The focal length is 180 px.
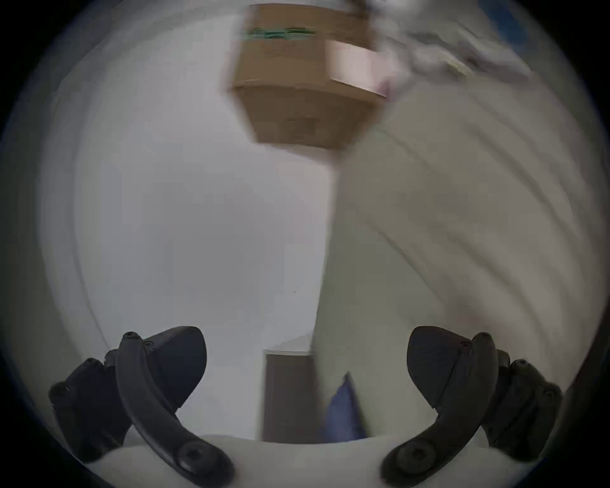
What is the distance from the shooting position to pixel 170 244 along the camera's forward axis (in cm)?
102.0

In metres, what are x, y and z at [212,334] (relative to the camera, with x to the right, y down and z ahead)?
(-0.777, 0.760, 1.267)

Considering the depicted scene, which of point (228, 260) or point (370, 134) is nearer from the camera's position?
point (370, 134)

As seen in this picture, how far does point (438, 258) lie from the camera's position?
26.3 centimetres

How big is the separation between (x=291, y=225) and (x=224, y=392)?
2.076 m

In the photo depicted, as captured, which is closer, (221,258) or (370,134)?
(370,134)

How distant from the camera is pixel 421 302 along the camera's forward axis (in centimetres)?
29.6

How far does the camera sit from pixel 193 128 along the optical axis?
2.718 feet

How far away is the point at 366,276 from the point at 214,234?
92.7 cm

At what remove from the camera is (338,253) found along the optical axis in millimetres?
835

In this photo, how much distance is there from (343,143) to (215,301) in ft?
4.237

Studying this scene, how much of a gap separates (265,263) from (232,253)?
22.7cm

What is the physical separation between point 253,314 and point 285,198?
0.860 m

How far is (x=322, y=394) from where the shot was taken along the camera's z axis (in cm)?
85.6

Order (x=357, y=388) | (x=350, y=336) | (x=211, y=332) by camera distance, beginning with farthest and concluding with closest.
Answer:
1. (x=211, y=332)
2. (x=350, y=336)
3. (x=357, y=388)

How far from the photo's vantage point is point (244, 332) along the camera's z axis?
1.284 m

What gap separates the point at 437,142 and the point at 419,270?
247 mm

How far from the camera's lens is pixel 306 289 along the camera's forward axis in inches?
48.41

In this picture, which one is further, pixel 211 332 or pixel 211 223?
pixel 211 332

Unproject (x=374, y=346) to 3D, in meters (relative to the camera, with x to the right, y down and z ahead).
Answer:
(0.201, 0.296, 0.444)

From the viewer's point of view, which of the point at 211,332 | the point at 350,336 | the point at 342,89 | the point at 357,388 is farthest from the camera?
the point at 211,332

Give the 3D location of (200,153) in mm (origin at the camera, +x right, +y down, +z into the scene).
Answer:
(-636, -551, 889)

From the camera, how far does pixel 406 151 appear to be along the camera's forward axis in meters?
0.324
